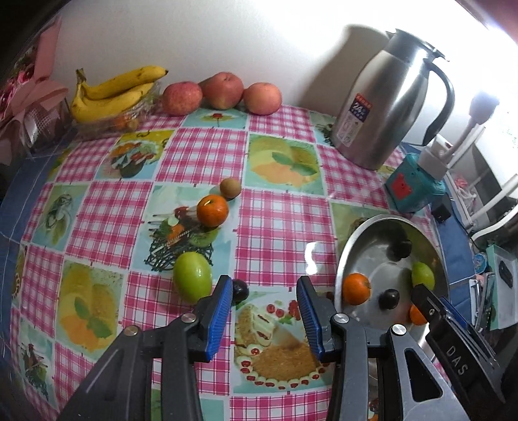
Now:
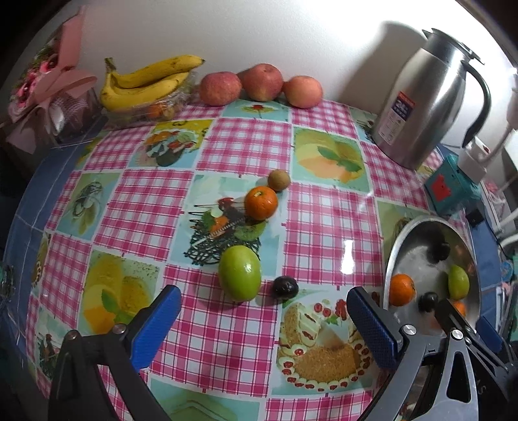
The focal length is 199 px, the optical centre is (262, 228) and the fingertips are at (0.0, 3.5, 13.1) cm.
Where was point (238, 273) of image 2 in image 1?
[189, 278]
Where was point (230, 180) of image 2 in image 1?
[186, 189]
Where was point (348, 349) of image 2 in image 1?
[305, 348]
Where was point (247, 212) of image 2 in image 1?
[200, 220]
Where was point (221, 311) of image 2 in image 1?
[180, 314]
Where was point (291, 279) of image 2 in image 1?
[241, 282]
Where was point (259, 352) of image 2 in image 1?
[216, 351]
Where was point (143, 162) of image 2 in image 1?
[108, 174]
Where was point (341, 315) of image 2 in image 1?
[295, 315]
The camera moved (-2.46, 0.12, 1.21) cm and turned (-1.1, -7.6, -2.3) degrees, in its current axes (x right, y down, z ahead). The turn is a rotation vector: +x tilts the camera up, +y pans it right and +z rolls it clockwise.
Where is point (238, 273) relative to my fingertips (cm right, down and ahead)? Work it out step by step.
Match in image 1: (189, 278)
Lens distortion: too large to triangulate
Depth ≈ 16.0 cm
Right of the camera ≈ -1.9 cm
Down from the camera ≈ 3.8 cm
From the fingertips = (right, down, depth) - fingertips = (-1.9, 3.8, 16.0) - (0.0, 3.5, 13.1) = (-1.9, 0.3, 2.9) cm
Between the fingers? no
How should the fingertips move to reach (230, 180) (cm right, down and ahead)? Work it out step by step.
Match in image 1: (186, 189)
Lens distortion: too large to triangulate
Depth ≈ 24.0 cm
Right of the camera ≈ -4.0 cm
Down from the camera ≈ -6.0 cm
From the fingertips = (right, down, depth) - fingertips = (-4.0, -6.0, 24.0) - (0.0, 3.5, 13.1) = (-4.0, -9.5, 10.9) cm
Between the fingers? no
